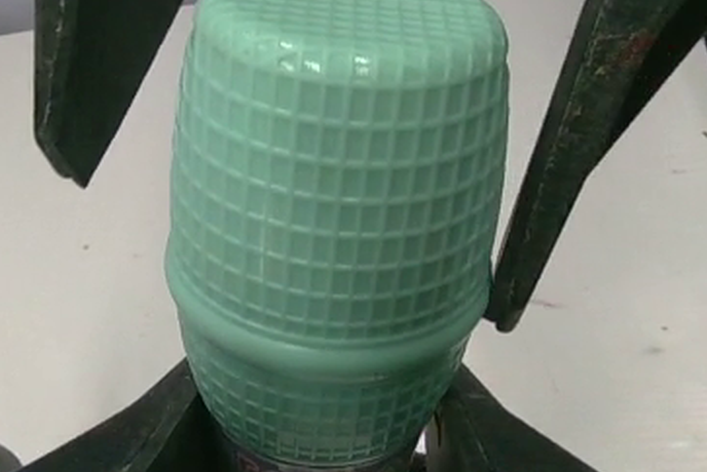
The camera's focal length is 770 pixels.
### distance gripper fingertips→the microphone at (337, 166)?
approximately 0.074 meters

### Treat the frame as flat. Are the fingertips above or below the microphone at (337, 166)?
below

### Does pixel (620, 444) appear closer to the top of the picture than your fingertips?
no

